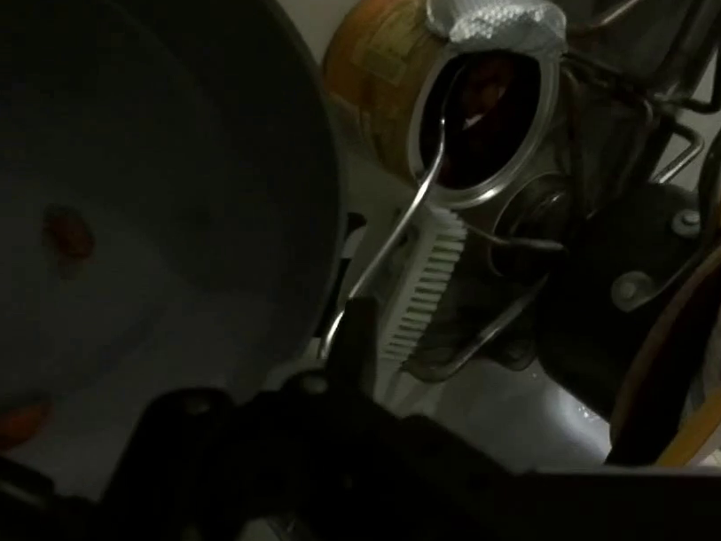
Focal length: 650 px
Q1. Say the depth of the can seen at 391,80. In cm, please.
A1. 24.6 cm, roughly.

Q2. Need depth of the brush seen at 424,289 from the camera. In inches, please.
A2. 13.2 in.

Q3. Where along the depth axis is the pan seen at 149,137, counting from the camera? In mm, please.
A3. I'd say 211 mm.

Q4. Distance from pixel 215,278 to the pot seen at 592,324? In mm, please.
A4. About 240 mm.

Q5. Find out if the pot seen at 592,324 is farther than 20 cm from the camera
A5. yes

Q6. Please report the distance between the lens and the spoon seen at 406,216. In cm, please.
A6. 25.1 cm.

